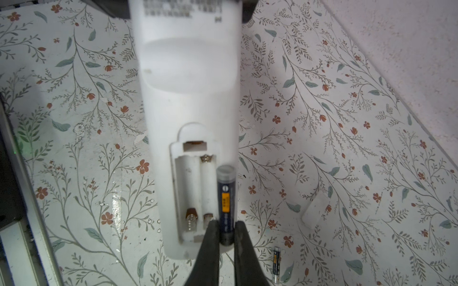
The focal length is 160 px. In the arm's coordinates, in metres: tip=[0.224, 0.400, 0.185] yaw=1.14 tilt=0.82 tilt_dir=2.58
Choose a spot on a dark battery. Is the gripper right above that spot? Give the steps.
Dark battery: at (225, 193)
Going straight down, the gripper lands at: (225, 230)
Offset right in the picture ~ -0.003 m
Offset up in the picture ~ 0.018 m
Picture right, in the arm's axes = (cos(yaw), sin(yaw)) = (cos(1.14), sin(1.14)) = (0.418, 0.909)
Picture up, in the arm's axes = (-sin(yaw), cos(yaw)) = (-0.909, 0.418)
Move = offset right * picture right + offset up * picture up = -0.003 * (0.418, 0.909) + 0.018 * (-0.909, 0.418) = (-0.018, 0.005) m
Target = tip + move = (0.224, 0.400) + (-0.018, 0.005) = (0.206, 0.405) m
Length of the move = sqrt((-0.018)**2 + 0.005**2) = 0.019 m
Lined up (within 0.02 m)? 0.019 < 0.02, so yes
